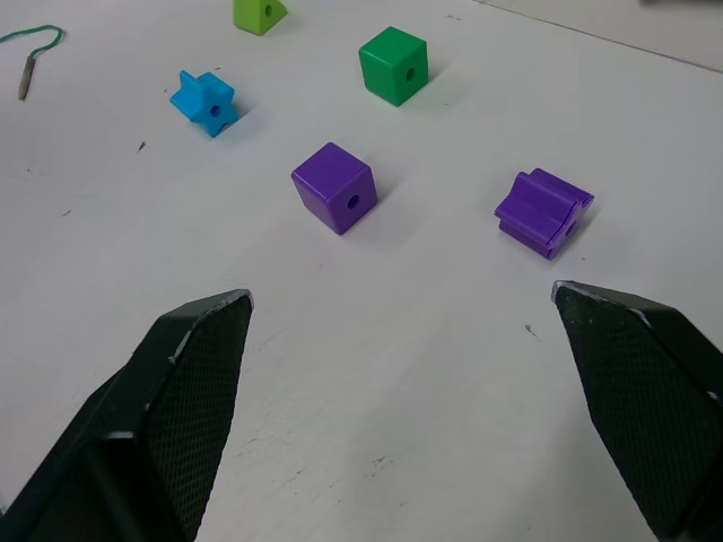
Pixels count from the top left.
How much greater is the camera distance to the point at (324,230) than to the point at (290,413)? 4.6 cm
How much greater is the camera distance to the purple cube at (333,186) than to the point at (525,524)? 6.2 cm
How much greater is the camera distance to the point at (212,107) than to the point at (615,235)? 8.1 cm
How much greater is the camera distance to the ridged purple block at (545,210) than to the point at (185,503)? 11.8 cm
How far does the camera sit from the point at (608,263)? 18.4 cm
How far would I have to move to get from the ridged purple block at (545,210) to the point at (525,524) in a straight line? 11.8 cm
